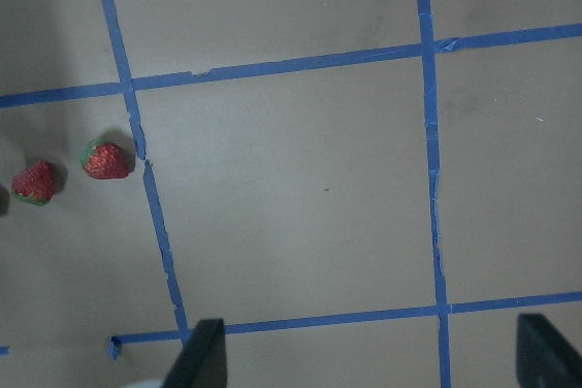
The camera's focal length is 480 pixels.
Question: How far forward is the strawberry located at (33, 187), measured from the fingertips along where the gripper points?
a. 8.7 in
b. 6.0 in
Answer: a. 8.7 in

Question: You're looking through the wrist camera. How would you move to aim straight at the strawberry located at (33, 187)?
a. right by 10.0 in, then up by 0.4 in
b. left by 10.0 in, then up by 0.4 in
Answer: b. left by 10.0 in, then up by 0.4 in

